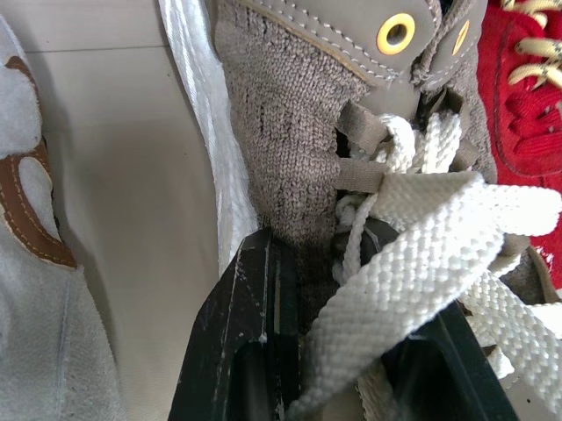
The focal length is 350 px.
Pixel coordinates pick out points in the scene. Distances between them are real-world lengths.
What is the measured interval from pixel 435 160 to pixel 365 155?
19 mm

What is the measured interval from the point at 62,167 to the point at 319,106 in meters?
0.108

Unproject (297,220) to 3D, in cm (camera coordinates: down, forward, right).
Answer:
(0.4, 8.3, 0.3)

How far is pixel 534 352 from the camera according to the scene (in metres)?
0.063

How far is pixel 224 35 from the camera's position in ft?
0.270

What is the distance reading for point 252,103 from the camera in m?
0.082

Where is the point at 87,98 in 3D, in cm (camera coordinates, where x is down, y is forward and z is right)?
(-4.3, 13.7, -7.9)

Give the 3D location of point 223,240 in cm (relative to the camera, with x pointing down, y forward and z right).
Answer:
(1.3, 12.4, -2.2)

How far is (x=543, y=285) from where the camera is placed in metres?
0.100

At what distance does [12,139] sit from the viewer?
4.31 inches

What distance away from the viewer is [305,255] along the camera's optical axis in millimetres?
86

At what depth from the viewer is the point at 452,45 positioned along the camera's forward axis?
83 mm

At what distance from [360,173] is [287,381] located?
4.8 centimetres

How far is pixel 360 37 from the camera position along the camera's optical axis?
2.86 inches

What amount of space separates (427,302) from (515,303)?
25mm

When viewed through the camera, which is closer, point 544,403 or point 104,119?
point 544,403

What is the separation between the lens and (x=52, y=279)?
105 mm

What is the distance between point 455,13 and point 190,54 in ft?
0.242

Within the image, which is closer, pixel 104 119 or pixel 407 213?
pixel 407 213

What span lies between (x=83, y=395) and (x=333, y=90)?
113 mm

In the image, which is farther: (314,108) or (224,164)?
(224,164)

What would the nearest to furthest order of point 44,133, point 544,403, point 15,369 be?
1. point 544,403
2. point 15,369
3. point 44,133

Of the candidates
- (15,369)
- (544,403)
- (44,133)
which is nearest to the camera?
(544,403)
